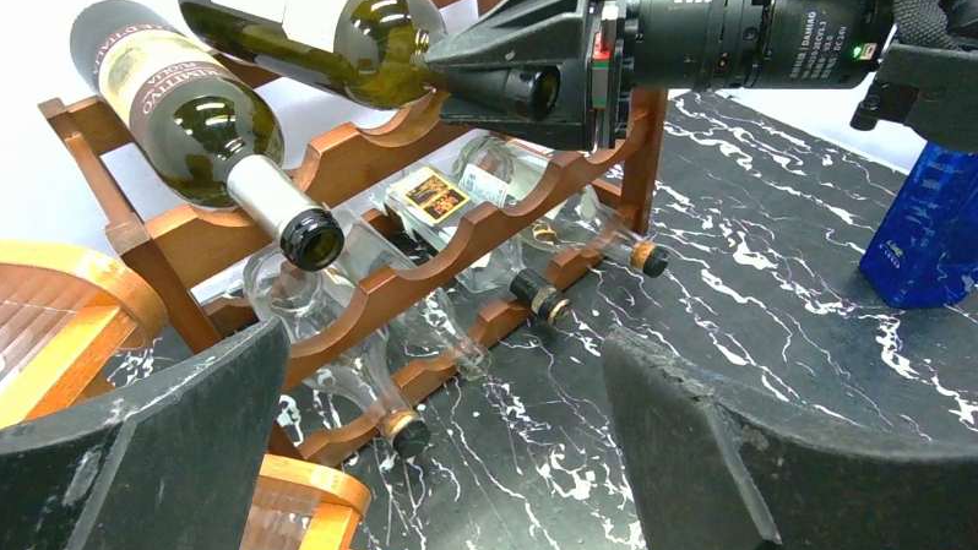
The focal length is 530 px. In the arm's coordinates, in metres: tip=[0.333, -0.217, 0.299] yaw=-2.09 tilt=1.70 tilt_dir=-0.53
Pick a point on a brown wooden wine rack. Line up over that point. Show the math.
Brown wooden wine rack: pixel (181, 246)
Going straight down, the gripper lands: below the image
Gap right in the image ~ -0.132 m
Gap up in the image ~ 0.097 m
Image right, in the arm's axes = (cos(yaw), sin(yaw)) = (cos(-2.09), sin(-2.09)) = (-0.496, -0.868)
Image up, in the arm's axes = (-sin(yaw), cos(yaw)) = (0.868, -0.496)
Move = gap right * image right + gap up * image up = -0.132 * (-0.496, -0.868) + 0.097 * (0.868, -0.496) = (0.150, 0.066) m
Goal = tip + move = (0.333, -0.217) + (0.150, 0.066) = (0.483, -0.151) m
Distance to move = sqrt(0.150**2 + 0.066**2) = 0.164 m
Lined up before the move (within 0.02 m)? 0.164 >= 0.02, so no
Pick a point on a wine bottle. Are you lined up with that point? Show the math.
Wine bottle: pixel (204, 126)
Going straight down, the gripper lands: below the image
Gap right in the image ~ -0.130 m
Gap up in the image ~ 0.161 m
Image right, in the arm's axes = (cos(yaw), sin(yaw)) = (cos(-2.09), sin(-2.09)) = (-0.496, -0.868)
Image up, in the arm's axes = (-sin(yaw), cos(yaw)) = (0.868, -0.496)
Move = gap right * image right + gap up * image up = -0.130 * (-0.496, -0.868) + 0.161 * (0.868, -0.496) = (0.204, 0.033) m
Goal = tip + move = (0.333, -0.217) + (0.204, 0.033) = (0.537, -0.184) m
Distance to move = sqrt(0.204**2 + 0.033**2) = 0.207 m
Lined up (within 0.02 m)? 0.207 >= 0.02, so no
